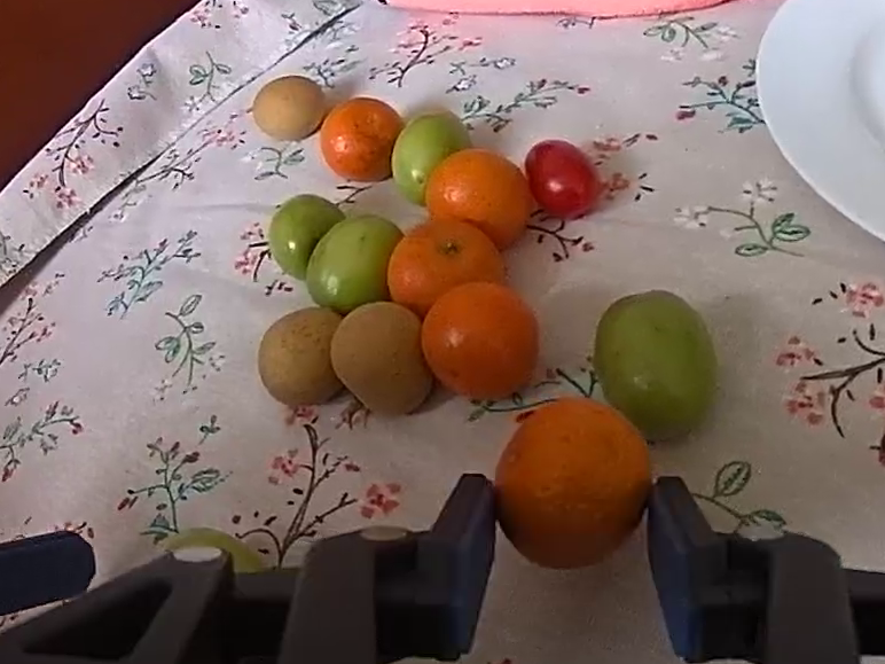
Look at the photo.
**Which way, left or right, is the wrong direction to pan the camera to centre the green fruit at 655,364?**
Left

**Taking the top-left corner as the origin, which would have the minimum y pixel coordinate, the orange at 571,482 or the green fruit at 655,364?**
The green fruit

